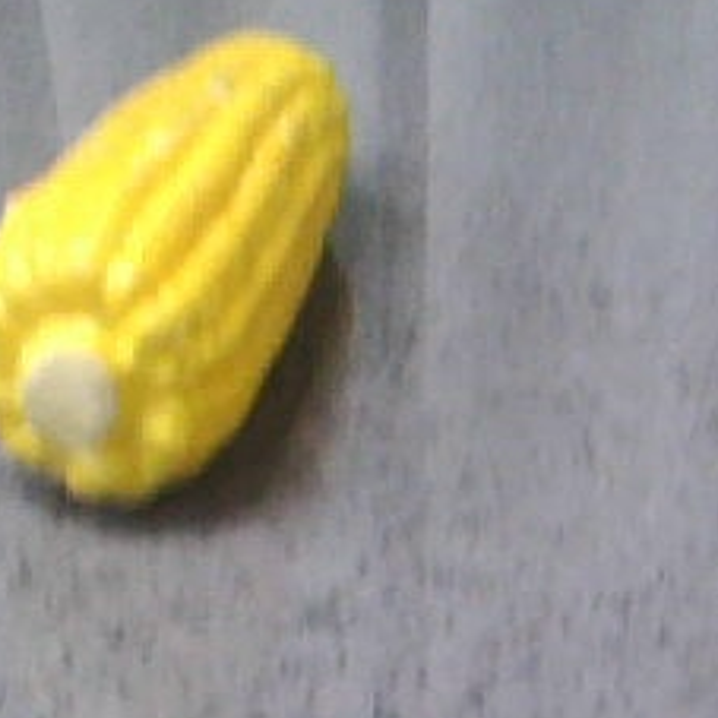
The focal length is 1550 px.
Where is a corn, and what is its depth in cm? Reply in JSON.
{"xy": [134, 289], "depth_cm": 24.2}
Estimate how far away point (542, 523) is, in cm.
27.1
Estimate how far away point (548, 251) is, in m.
0.38
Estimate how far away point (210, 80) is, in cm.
31.4
